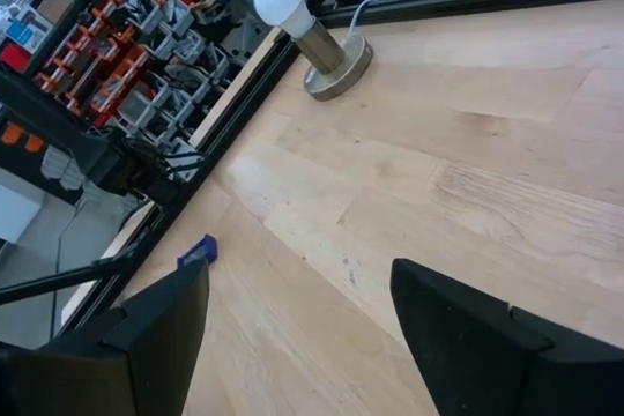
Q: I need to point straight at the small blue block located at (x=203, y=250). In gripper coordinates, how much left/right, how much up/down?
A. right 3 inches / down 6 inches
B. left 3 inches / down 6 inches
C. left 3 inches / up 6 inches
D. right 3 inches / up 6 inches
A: B.
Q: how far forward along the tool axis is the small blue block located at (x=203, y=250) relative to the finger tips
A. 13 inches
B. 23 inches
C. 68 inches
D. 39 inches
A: A.
